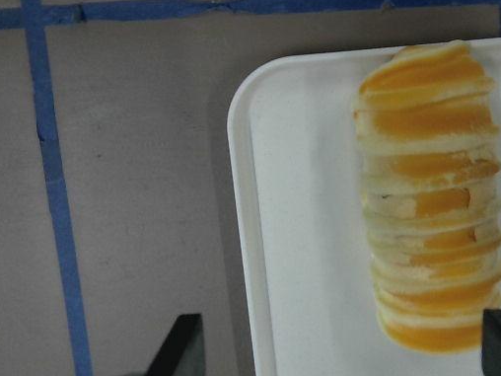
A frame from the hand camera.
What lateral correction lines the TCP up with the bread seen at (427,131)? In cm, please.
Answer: 4.1 centimetres to the right
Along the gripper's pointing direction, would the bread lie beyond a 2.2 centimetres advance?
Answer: yes
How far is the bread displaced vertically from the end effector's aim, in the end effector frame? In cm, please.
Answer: 6.4 centimetres up
